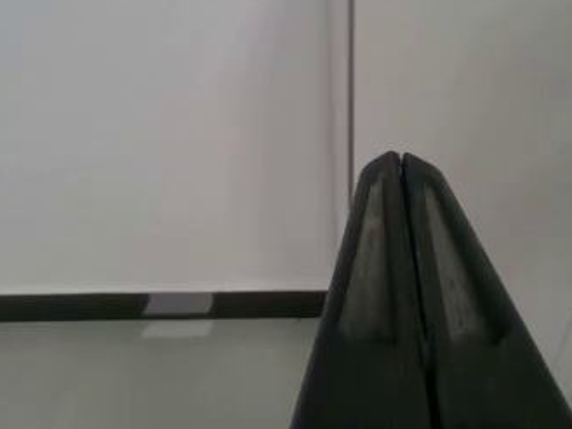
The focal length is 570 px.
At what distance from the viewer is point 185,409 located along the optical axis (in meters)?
0.525

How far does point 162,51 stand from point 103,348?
0.963 feet

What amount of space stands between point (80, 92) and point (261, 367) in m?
0.305

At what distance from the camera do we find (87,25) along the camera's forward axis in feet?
1.639

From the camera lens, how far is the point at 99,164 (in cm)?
59.7

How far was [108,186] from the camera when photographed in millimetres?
614

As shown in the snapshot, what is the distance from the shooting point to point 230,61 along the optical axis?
51.1 centimetres

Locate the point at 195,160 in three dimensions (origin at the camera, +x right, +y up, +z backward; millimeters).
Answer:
(-89, 55, -585)

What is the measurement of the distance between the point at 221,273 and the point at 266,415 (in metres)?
0.182

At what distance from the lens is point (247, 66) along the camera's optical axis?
1.684ft

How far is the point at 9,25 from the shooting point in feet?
1.662

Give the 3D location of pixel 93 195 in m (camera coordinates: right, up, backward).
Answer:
(-0.200, 0.021, -0.624)

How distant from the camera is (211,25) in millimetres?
490

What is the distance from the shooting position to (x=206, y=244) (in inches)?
25.32

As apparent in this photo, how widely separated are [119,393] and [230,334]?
11.2cm

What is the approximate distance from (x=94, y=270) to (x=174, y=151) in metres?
0.183

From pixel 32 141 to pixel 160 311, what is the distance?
0.211m

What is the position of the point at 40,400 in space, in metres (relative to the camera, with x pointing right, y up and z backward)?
(-0.221, -0.170, -0.551)
